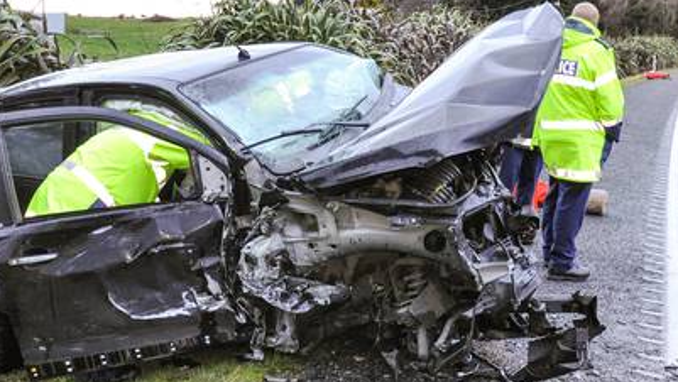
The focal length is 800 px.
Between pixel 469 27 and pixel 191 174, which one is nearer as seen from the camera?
pixel 191 174

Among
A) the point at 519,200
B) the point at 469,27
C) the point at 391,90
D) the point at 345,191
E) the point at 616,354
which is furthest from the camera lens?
the point at 469,27

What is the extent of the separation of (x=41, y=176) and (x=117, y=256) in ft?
2.60

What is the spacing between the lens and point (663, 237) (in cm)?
642

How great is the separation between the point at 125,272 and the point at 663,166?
7866 mm

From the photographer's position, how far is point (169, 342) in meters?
3.93

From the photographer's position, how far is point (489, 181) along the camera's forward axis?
12.6 ft

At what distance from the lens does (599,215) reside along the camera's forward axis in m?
7.23

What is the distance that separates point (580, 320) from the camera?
356 cm

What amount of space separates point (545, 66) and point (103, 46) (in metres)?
6.24

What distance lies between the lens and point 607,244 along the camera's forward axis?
20.5ft

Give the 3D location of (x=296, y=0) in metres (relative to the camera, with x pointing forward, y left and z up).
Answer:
(9.64, 0.51, 2.28)

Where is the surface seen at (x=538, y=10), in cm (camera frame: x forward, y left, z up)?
(426, -105, 95)

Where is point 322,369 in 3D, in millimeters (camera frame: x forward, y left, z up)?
(4032, 86, -900)

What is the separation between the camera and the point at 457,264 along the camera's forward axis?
11.0 ft

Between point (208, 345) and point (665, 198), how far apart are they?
563 centimetres

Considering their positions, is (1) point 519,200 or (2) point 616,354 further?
(1) point 519,200

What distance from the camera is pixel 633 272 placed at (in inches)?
217

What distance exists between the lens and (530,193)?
6714 mm

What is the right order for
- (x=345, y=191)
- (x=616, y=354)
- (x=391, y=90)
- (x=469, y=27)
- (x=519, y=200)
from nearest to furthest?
(x=345, y=191) → (x=616, y=354) → (x=391, y=90) → (x=519, y=200) → (x=469, y=27)

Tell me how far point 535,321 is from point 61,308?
2.33 m

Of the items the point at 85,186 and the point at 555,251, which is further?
the point at 555,251

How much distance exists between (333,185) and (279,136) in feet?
2.48
